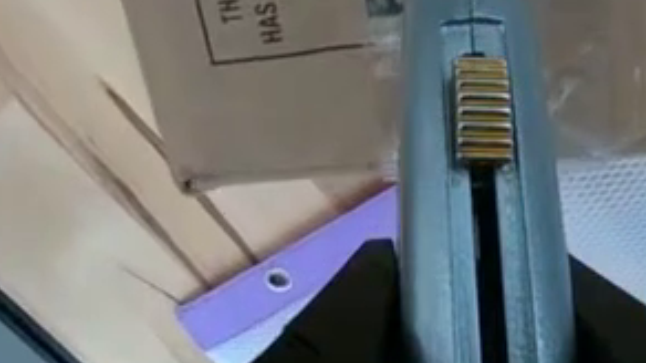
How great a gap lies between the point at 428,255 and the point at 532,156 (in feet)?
0.053

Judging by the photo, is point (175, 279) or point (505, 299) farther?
point (175, 279)

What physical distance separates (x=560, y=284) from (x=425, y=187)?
0.018 m

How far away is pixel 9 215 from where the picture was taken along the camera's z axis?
0.373 m

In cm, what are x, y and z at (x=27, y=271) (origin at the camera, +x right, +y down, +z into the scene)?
(-15.0, 4.6, 38.7)

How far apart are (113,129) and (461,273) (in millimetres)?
284

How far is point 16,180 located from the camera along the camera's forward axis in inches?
14.23

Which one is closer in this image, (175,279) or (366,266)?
(366,266)

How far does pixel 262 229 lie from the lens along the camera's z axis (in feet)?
1.115

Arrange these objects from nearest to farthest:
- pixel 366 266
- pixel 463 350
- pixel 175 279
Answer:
pixel 463 350, pixel 366 266, pixel 175 279

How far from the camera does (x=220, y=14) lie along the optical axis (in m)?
0.167

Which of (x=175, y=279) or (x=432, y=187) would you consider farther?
(x=175, y=279)

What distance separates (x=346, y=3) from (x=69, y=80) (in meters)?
0.207

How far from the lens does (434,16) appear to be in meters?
0.085

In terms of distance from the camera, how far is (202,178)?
0.627 ft

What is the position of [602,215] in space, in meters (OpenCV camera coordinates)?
(0.120, 0.015, 0.296)

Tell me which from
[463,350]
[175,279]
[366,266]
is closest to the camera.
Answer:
[463,350]

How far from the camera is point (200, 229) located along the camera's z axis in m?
0.349

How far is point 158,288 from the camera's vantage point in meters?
0.371

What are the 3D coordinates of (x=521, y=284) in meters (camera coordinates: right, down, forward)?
(0.021, 0.011, 0.074)

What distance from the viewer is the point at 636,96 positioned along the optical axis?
0.488ft
